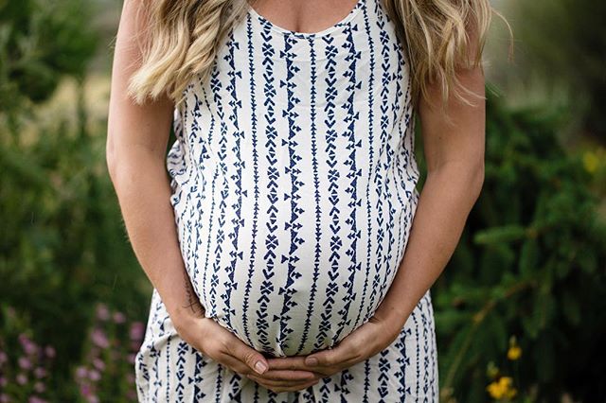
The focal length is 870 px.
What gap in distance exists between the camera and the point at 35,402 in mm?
2840

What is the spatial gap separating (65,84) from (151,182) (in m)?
2.57

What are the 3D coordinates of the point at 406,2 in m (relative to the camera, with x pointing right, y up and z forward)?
(0.19, 0.36, 1.56)

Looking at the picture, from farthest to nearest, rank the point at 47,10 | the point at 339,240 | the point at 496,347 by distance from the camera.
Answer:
1. the point at 47,10
2. the point at 496,347
3. the point at 339,240

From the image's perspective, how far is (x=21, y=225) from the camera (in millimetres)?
3322

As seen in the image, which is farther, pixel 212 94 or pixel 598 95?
pixel 598 95

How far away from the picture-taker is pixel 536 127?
310 centimetres

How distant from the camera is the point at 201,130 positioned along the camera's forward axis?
1562 mm

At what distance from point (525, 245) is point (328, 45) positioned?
139cm

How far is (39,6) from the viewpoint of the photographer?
3.54m

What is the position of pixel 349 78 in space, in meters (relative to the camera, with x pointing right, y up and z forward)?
(0.08, 0.22, 1.51)

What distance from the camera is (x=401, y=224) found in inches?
62.2

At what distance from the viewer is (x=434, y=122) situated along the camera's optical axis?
1.65 meters

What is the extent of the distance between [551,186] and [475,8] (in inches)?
56.6

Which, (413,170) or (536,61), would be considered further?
(536,61)

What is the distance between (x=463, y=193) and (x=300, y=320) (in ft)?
1.34

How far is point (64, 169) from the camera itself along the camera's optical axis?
343cm

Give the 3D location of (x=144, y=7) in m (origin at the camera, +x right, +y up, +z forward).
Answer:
(-0.29, 0.35, 1.57)

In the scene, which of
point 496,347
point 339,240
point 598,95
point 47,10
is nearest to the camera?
point 339,240

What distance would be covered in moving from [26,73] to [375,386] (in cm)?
229

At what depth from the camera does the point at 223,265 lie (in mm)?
1487

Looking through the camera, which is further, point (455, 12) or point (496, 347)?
point (496, 347)

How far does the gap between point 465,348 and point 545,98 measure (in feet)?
6.00
